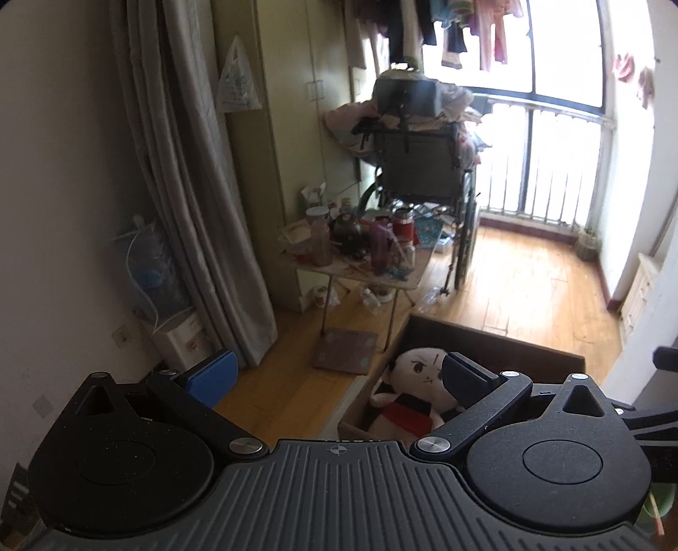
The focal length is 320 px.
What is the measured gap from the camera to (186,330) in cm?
107.8

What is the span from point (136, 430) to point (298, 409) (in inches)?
44.34

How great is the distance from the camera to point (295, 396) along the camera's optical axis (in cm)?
113.7

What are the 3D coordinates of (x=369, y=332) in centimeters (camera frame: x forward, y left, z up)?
(138.1, -13.5, -22.6)

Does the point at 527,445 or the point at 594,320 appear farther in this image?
the point at 594,320

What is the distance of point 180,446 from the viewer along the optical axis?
0.056 m

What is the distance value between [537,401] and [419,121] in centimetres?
121.1

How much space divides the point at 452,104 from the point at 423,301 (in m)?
0.936

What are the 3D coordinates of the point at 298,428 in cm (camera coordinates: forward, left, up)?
(102.1, 14.1, -51.3)

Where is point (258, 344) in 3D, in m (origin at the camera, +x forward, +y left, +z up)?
(1.258, 0.327, -0.263)

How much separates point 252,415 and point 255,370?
0.224 meters

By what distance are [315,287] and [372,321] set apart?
325 millimetres

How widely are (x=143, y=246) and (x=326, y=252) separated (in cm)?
61.8

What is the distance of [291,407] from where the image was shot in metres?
1.099

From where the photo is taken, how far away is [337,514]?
42mm

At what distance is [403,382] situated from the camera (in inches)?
18.40

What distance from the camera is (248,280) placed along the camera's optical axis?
1142 mm

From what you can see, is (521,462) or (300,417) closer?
(521,462)

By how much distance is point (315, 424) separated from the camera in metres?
1.031

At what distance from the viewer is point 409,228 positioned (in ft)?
3.314

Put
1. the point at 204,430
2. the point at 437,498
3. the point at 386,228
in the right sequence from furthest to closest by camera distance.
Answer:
the point at 386,228 > the point at 204,430 > the point at 437,498

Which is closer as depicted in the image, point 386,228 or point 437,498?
point 437,498

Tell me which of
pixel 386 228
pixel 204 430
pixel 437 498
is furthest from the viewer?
pixel 386 228
